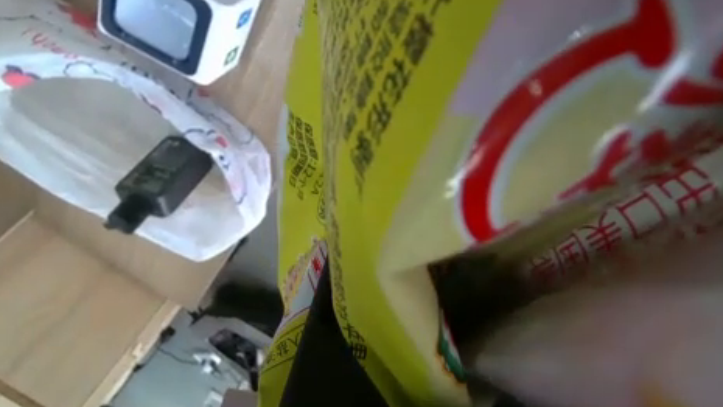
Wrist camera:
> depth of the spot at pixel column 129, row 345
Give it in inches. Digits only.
35.7
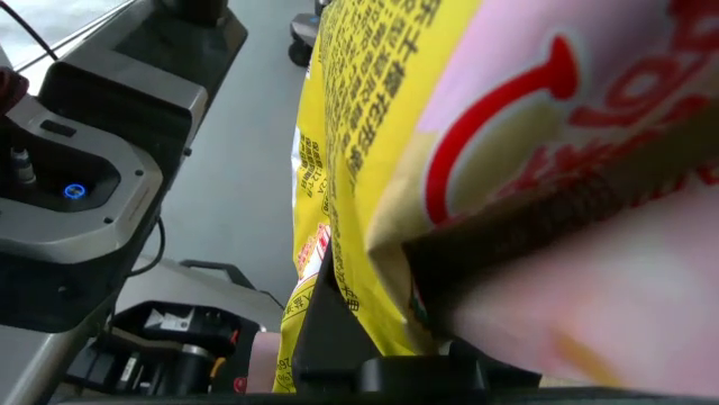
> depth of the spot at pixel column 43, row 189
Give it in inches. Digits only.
12.3
